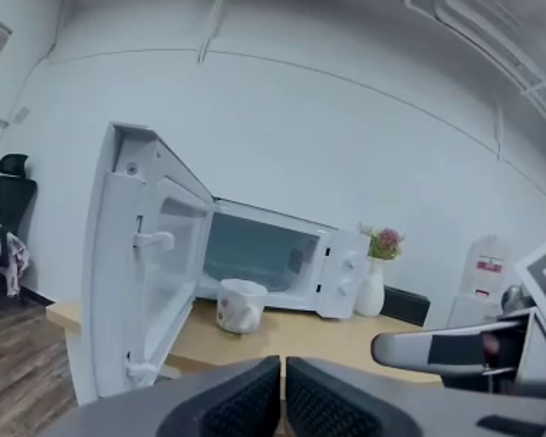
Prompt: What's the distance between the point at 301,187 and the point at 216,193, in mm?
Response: 532 mm

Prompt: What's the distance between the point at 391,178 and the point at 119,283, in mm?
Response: 1615 mm

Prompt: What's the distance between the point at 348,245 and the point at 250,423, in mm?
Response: 533 mm

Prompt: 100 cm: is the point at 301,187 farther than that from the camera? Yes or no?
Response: yes

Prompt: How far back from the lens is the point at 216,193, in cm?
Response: 135.4 cm

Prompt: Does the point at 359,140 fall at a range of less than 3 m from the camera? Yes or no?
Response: yes

